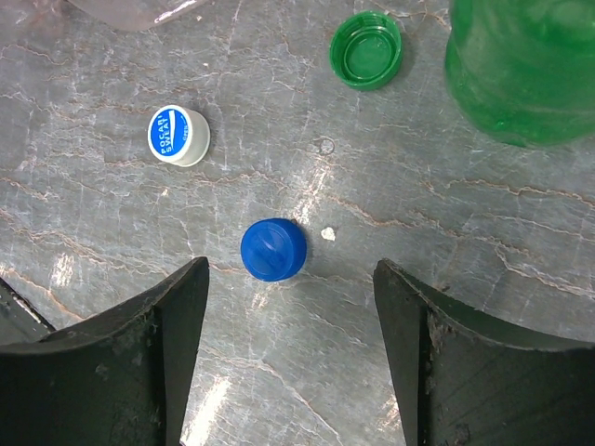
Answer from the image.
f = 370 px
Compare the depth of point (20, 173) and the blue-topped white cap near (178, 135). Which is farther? point (20, 173)
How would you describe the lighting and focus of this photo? Fairly clear, with some glare on the surface
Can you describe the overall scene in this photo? Several small bottle caps, including blue, green and blue-topped white ones, lie on a dark grey surface with pale, vein-like streaks. A large translucent green object is at the upper right and something clear is at the upper left. Two dark gripper fingers reach in from the bottom.
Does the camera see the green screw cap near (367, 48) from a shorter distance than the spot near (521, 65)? no
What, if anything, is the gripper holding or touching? The gripper is not holding anything; its jaws are open.
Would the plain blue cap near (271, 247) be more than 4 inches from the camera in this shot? yes
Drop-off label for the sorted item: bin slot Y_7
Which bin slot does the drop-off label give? The label gives bin slot Y_7.
